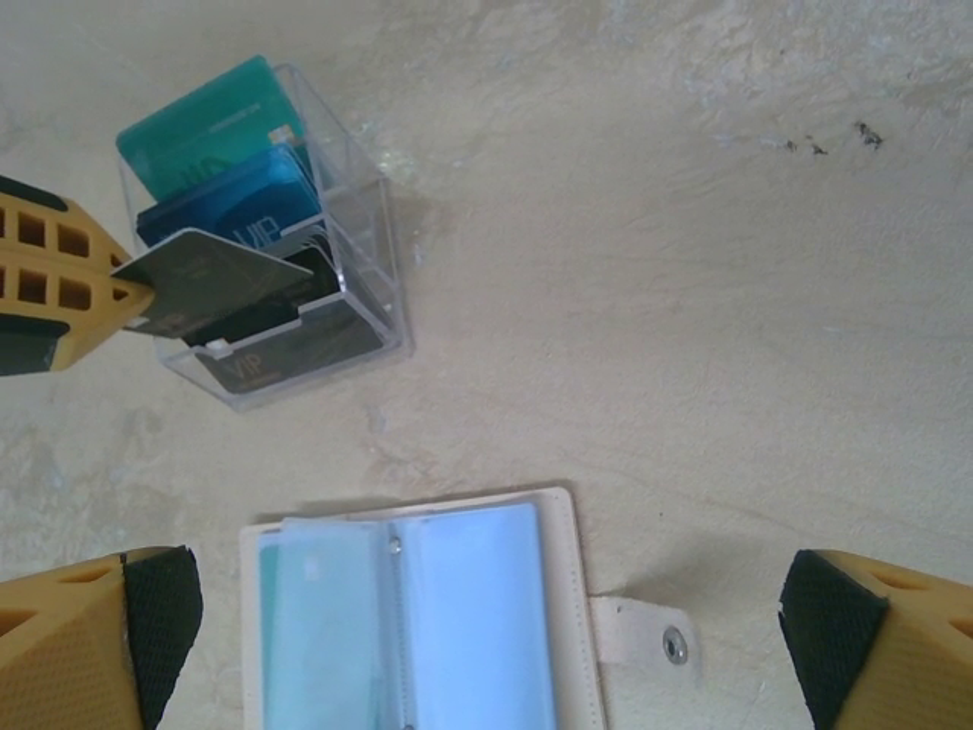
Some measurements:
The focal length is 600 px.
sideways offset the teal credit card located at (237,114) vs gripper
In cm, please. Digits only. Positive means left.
10.6
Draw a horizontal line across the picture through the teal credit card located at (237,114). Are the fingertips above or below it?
below
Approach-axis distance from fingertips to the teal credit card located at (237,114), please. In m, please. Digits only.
0.200
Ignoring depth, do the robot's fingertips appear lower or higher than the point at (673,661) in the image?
higher
